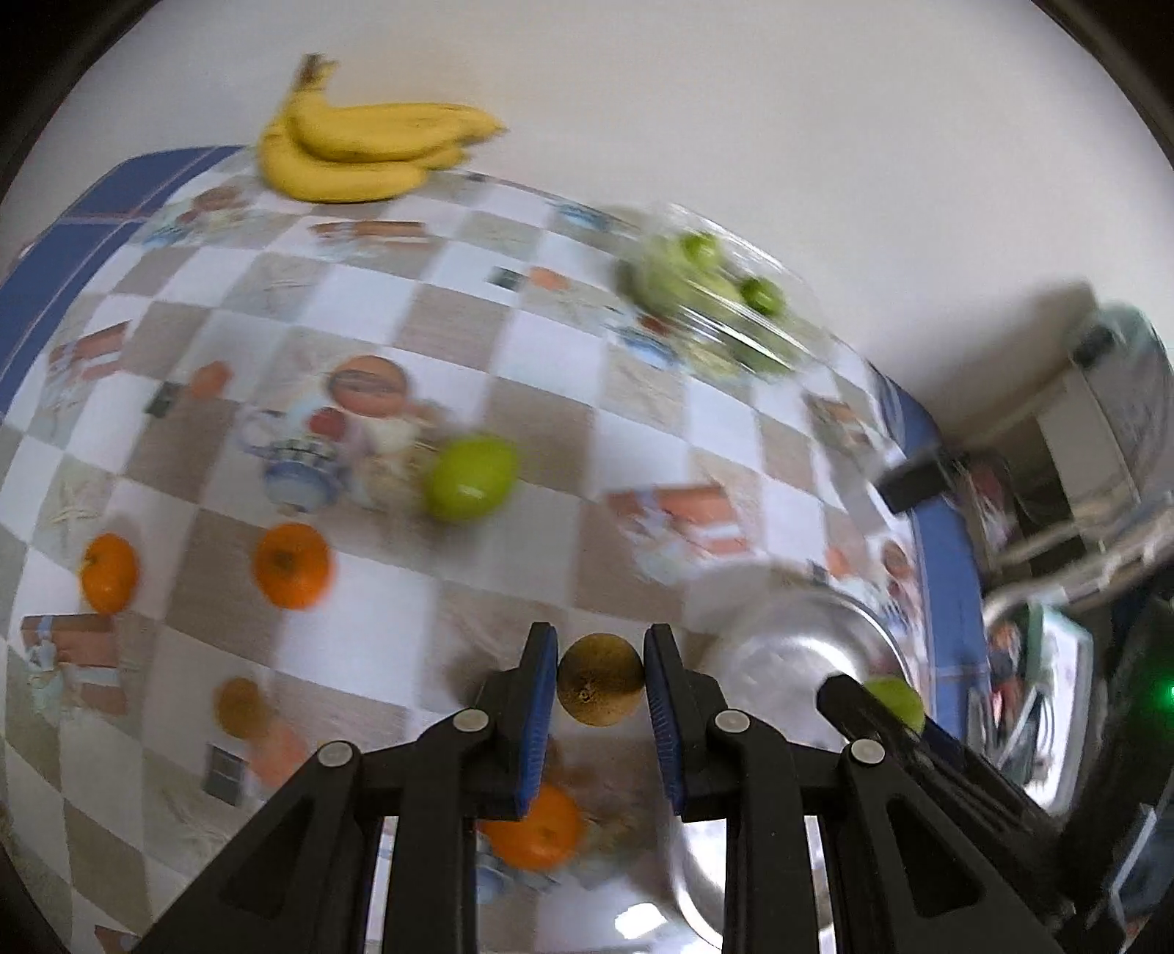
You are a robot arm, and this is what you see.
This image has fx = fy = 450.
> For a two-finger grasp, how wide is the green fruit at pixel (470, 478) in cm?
4.1
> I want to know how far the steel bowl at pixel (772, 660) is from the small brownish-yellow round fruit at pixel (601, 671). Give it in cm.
18.2
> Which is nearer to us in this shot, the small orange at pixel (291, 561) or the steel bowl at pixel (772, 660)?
small orange
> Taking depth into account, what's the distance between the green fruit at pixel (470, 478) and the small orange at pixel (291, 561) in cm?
8.5
